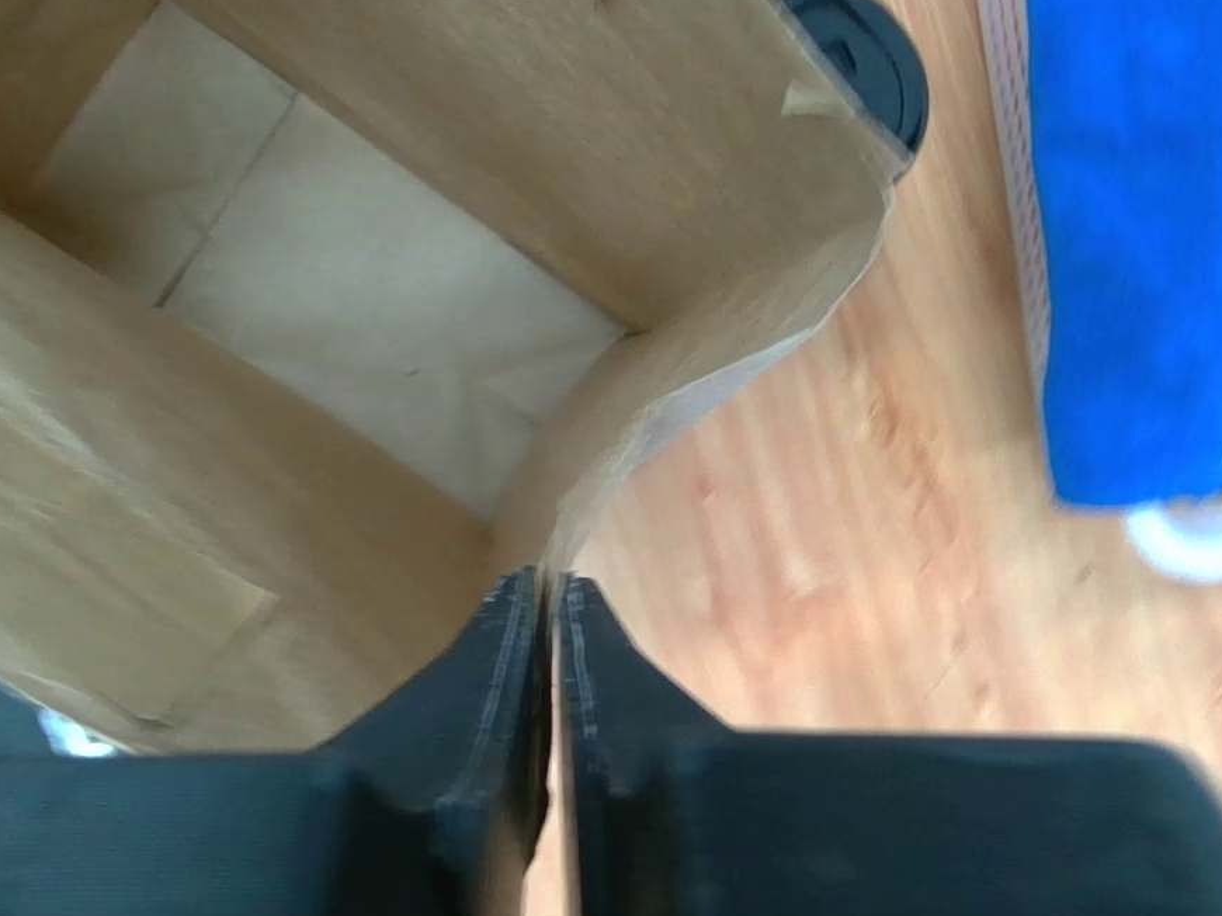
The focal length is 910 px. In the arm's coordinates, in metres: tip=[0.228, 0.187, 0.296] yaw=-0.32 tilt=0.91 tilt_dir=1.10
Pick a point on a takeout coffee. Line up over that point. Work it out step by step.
Takeout coffee: at (856, 45)
Where the gripper would land: (438, 542)
Gap right in the image ≈ 0.153 m
Gap up in the image ≈ 0.191 m
Image right, in the arm's axes = (cos(yaw), sin(yaw)) = (cos(-0.32), sin(-0.32)) = (0.949, -0.315)
Image up, in the arm's axes = (-sin(yaw), cos(yaw)) = (0.315, 0.949)
Move = gap right × image right + gap up × image up = 0.153 × (0.949, -0.315) + 0.191 × (0.315, 0.949) = (0.205, 0.133) m
Target = tip + move = (0.228, 0.187) + (0.205, 0.133) = (0.433, 0.320) m
Length of the move = √(0.205² + 0.133²) = 0.244 m
Already lined up (within 0.02 m)? 0.244 ≥ 0.02, so no
